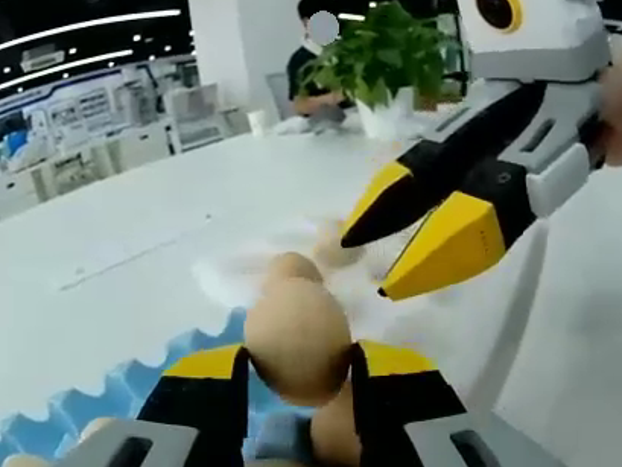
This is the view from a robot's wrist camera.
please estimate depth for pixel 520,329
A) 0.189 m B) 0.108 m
A
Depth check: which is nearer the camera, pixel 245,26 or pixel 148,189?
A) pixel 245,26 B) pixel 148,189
B
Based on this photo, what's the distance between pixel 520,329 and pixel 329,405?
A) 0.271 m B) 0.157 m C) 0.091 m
B
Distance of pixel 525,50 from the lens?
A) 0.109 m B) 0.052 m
A
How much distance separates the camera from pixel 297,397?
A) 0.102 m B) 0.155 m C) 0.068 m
A
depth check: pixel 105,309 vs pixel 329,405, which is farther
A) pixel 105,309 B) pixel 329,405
A
